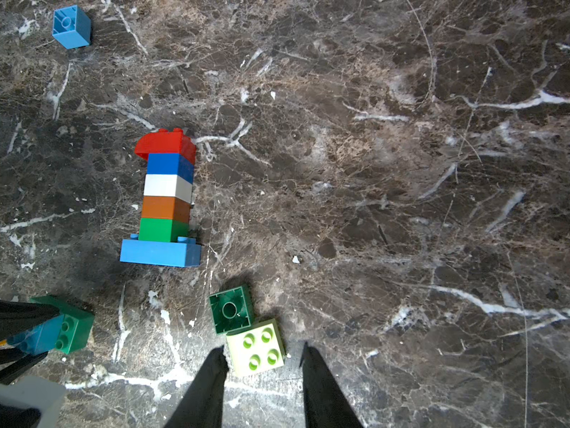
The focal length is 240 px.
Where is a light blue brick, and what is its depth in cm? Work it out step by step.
Pixel: (179, 254)
Opposite edges: (121, 247), (200, 253)
Apparent size = √((200 - 121)² + (253 - 247)²) = 79 px
True size ≈ 7.1 cm
Depth = focal length × true size / apparent size = 240 × 7.1 / 79 = 21.6 cm
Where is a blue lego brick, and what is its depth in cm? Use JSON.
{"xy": [70, 20], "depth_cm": 27.9}
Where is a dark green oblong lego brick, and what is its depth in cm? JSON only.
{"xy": [229, 304], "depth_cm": 21.1}
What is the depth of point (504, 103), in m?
0.21
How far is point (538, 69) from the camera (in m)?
0.21
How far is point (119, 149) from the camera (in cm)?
27.1
